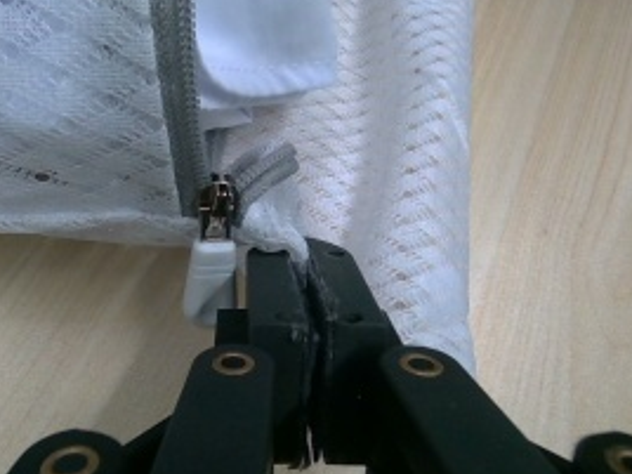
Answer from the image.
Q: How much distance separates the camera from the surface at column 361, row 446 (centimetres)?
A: 7.8 cm
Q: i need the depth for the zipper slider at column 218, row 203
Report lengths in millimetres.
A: 81 mm
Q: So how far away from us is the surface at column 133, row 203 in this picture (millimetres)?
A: 80 mm
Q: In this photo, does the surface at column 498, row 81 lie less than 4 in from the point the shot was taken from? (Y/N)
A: N
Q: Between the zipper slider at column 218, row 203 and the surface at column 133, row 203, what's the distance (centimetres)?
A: 1.4 cm
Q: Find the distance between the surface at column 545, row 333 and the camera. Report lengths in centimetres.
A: 14.0 cm
